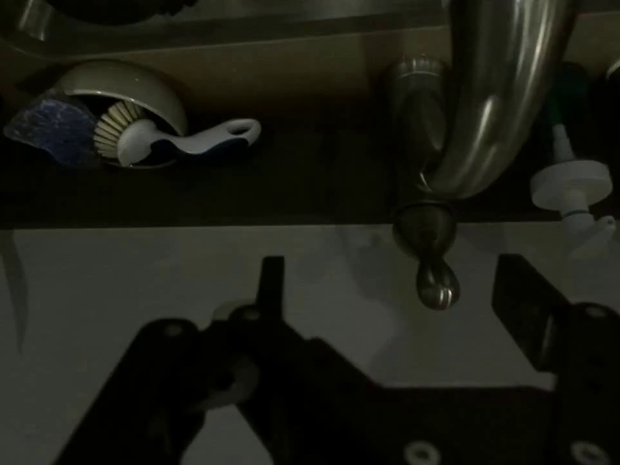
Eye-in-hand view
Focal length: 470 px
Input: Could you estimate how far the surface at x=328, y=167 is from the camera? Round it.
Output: Approximately 0.52 m
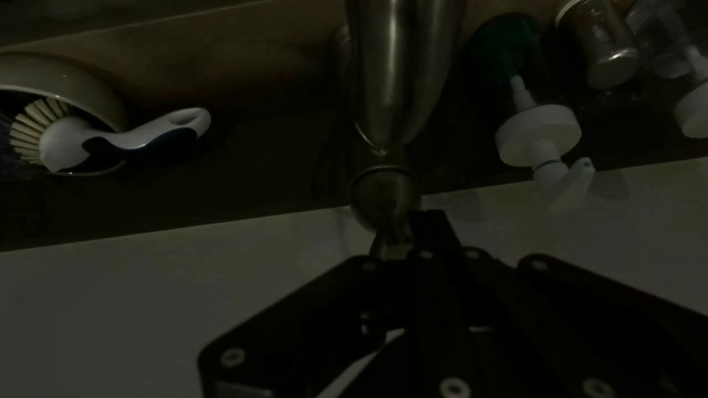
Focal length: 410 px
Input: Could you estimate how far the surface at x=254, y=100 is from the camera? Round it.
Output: Approximately 0.41 m
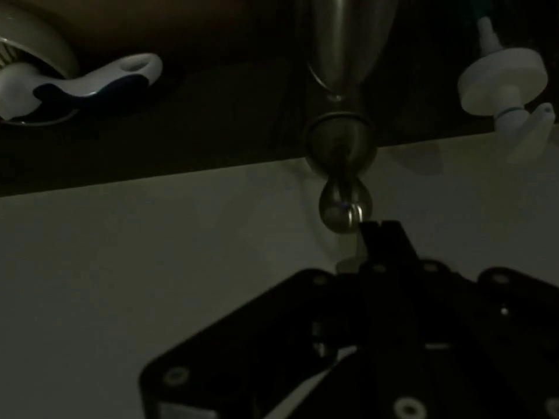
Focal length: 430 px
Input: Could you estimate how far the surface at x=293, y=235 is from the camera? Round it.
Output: Approximately 0.40 m
